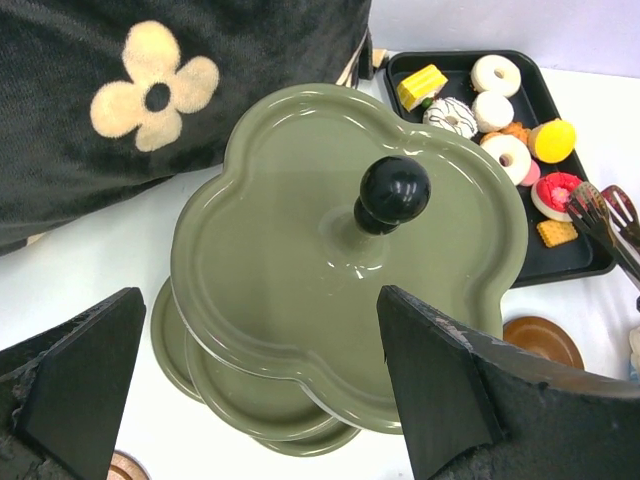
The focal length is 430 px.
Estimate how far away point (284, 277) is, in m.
0.23
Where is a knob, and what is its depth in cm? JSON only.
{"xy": [392, 199], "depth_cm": 17.8}
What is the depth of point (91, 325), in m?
0.10
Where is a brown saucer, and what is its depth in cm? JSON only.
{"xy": [534, 334], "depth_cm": 49.7}
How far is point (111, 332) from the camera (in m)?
0.12
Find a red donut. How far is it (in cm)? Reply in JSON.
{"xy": [551, 190], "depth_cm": 54.3}
